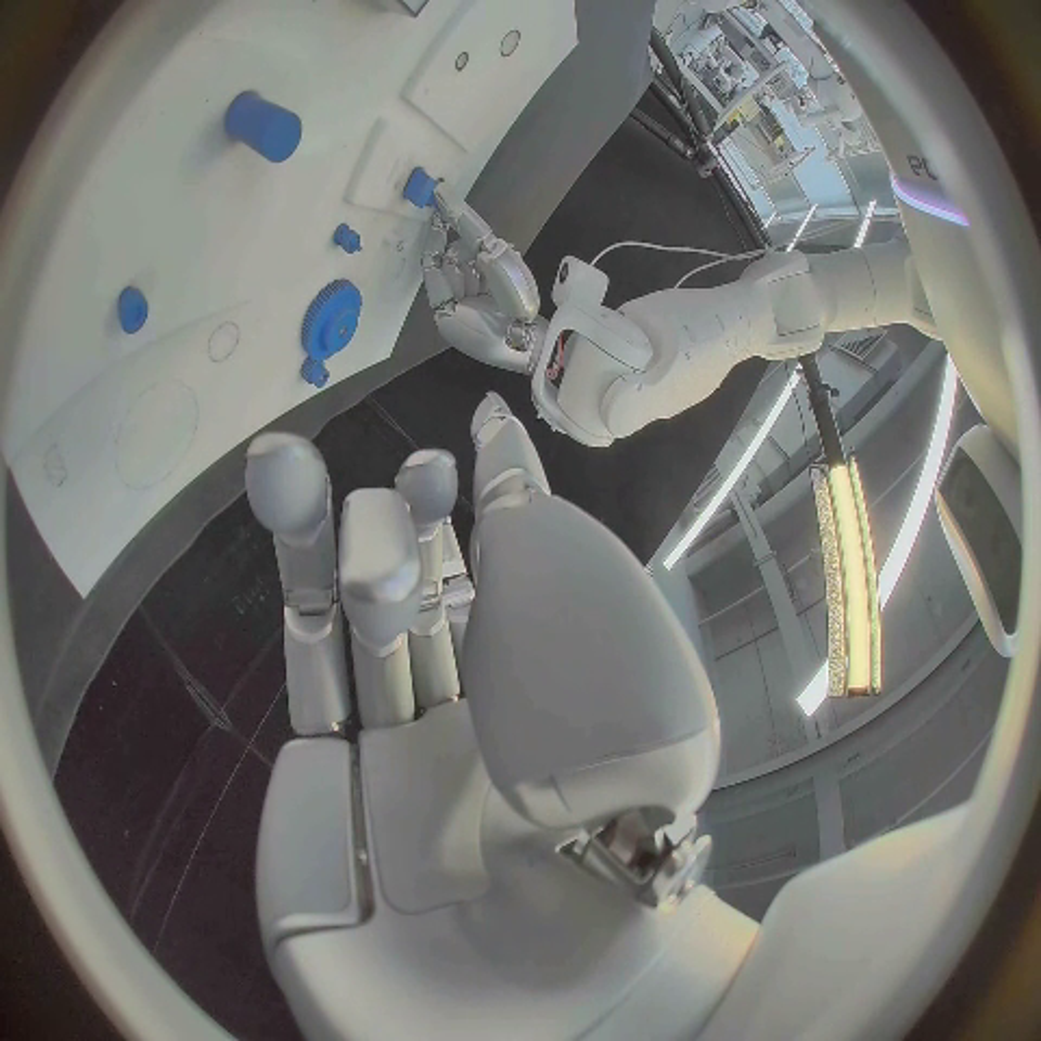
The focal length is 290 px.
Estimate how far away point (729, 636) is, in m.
2.018
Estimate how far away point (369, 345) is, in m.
0.311
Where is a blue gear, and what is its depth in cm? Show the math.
Location: (330, 324)
Edge pixels: (313, 356), (350, 282)
Apparent span = √((350 − 313)² + (356 − 282)²) = 83 px
Actual span ≈ 5.7 cm
Depth = focal length × actual span ÷ apparent span = 290 × 5.7 ÷ 83 = 19.9 cm
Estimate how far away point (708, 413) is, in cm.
90.7
